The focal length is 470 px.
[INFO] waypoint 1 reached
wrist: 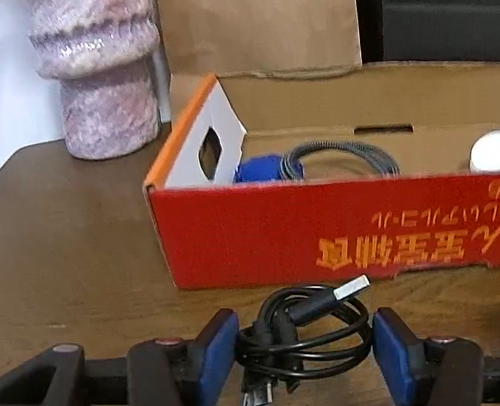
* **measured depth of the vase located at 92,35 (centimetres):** 40.4
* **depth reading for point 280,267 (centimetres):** 26.8
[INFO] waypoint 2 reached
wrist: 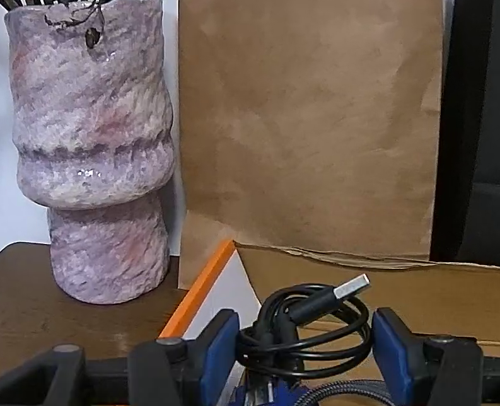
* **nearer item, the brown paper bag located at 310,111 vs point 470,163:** point 470,163
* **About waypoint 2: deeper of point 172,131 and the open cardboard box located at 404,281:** point 172,131
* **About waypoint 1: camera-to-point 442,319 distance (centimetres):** 23.5
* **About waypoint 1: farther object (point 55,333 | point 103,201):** point 103,201
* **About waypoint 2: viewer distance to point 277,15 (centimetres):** 33.0
